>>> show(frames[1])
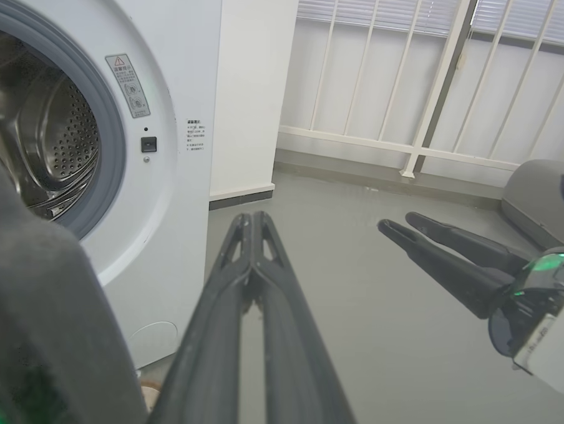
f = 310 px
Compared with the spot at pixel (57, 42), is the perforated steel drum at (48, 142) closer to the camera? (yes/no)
No.
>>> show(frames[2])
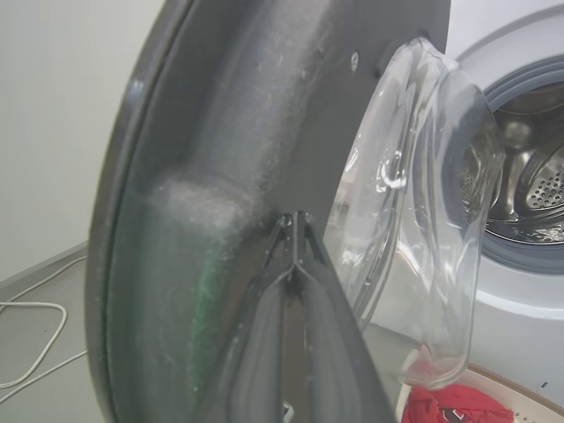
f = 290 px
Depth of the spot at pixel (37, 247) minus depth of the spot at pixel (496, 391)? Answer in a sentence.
The difference in camera distance, the spot at pixel (37, 247) minus the spot at pixel (496, 391), is 0.311 m.
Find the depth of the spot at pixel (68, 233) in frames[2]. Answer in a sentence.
The spot at pixel (68, 233) in frames[2] appears at a camera distance of 0.812 m.
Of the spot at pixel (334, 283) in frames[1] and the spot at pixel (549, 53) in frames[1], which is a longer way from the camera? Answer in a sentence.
Between the spot at pixel (334, 283) in frames[1] and the spot at pixel (549, 53) in frames[1], the greater distance from the camera belongs to the spot at pixel (549, 53) in frames[1].
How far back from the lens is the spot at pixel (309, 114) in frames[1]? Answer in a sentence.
The spot at pixel (309, 114) in frames[1] appears at a camera distance of 1.862 m.
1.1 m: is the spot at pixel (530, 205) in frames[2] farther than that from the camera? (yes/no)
No.
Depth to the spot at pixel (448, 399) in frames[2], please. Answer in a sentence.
The spot at pixel (448, 399) in frames[2] has a depth from the camera of 0.462 m.
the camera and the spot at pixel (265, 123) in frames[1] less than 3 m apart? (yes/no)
Yes.
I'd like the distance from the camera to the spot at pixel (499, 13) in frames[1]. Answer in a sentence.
In camera coordinates, the spot at pixel (499, 13) in frames[1] has a depth of 1.419 m.
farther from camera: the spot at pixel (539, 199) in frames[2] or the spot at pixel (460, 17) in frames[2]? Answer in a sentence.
Of the two, the spot at pixel (539, 199) in frames[2] and the spot at pixel (460, 17) in frames[2], the farther is the spot at pixel (539, 199) in frames[2].
